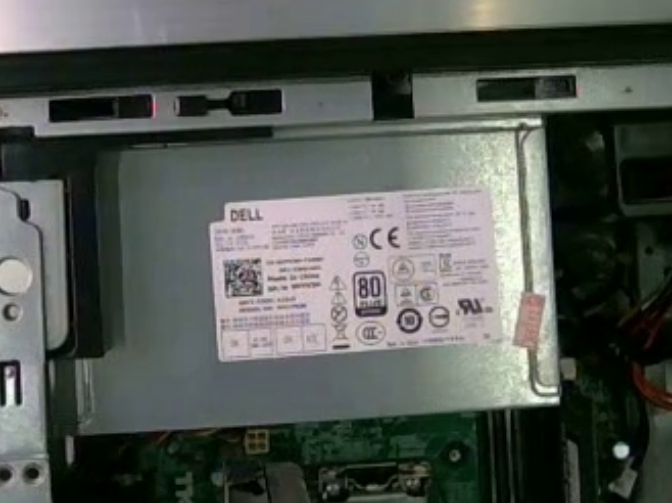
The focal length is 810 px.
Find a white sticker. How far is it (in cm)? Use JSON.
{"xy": [342, 275], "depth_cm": 21.8}
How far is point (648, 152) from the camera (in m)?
0.223
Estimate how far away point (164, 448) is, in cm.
35.2
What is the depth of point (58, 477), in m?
0.206
